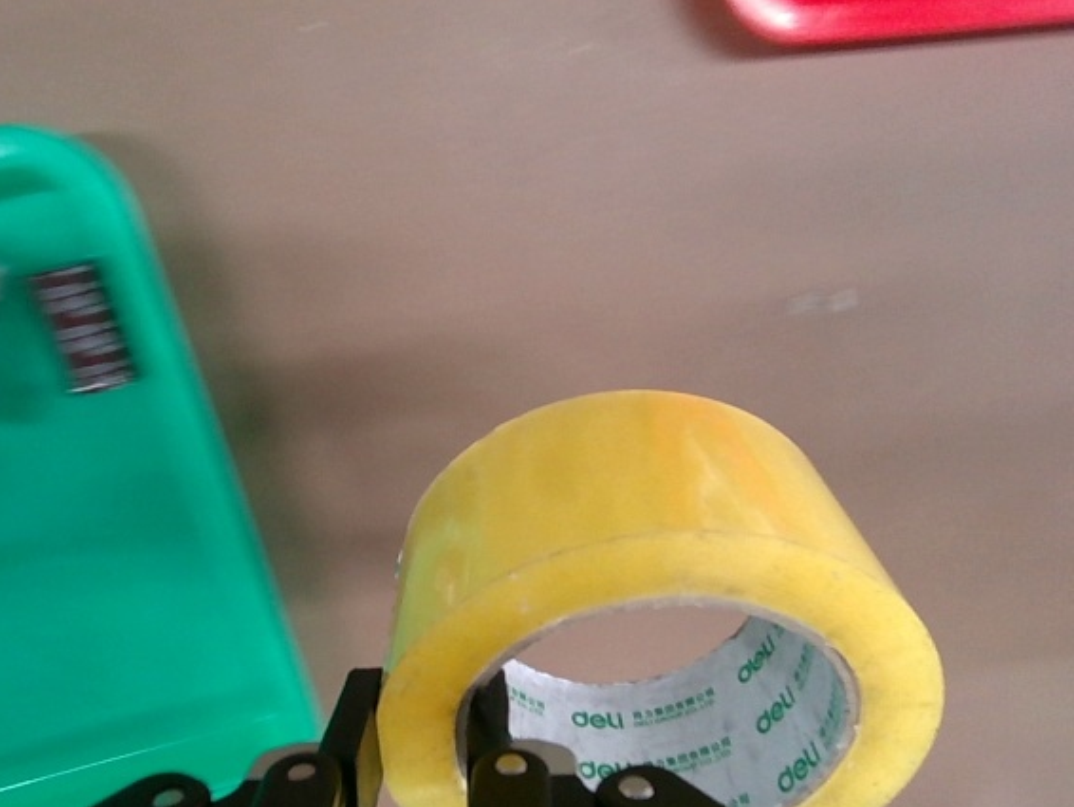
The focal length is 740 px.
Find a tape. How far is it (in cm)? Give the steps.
Location: (611, 500)
Edges: (395, 615), (925, 627)
Apparent span = sqrt((925 - 395)^2 + (627 - 615)^2) = 530 px
Real span: about 9.5 cm
Distance from the camera = focal length * real span / apparent span = 740 * 9.5 / 530 = 13.3 cm
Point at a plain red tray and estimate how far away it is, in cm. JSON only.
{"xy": [790, 4], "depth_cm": 29.9}
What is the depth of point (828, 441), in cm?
39.3
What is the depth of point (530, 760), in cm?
11.9
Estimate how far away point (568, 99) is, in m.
0.311
